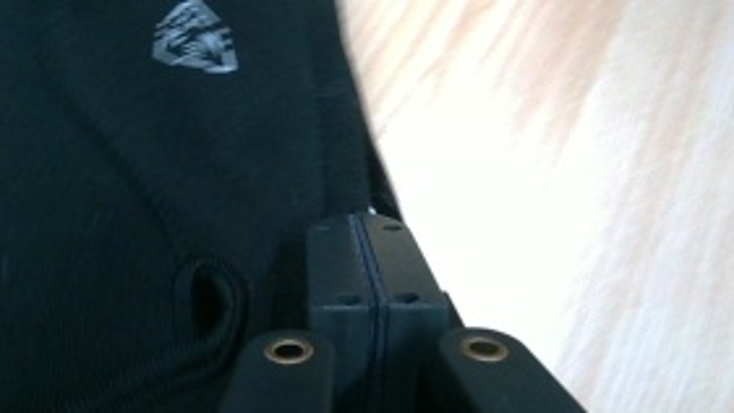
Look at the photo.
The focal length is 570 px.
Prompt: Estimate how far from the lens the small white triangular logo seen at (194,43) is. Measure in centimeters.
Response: Looks like 11.7 cm.

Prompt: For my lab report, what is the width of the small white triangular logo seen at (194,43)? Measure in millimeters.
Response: Maybe 16 mm.

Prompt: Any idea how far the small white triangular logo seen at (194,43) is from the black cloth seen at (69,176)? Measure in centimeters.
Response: About 3.8 cm, straight-line.

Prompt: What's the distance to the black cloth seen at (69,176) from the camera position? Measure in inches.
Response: Close to 4.1 in.

